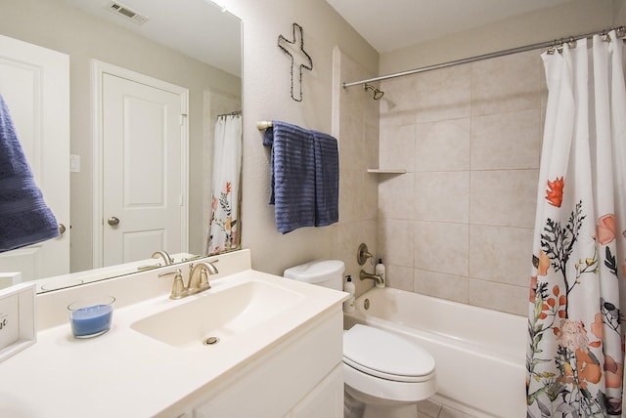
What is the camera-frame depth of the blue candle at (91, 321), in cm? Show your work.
Edge pixels: (70, 321), (111, 321)
Actual size across the view ≈ 10.2 cm
Apparent size = 111 − 70 = 41 px
Focal length ≈ 290 px
Distance from the camera = focal length × actual size ÷ apparent size = 290 × 10.2 ÷ 41 = 72.1 cm
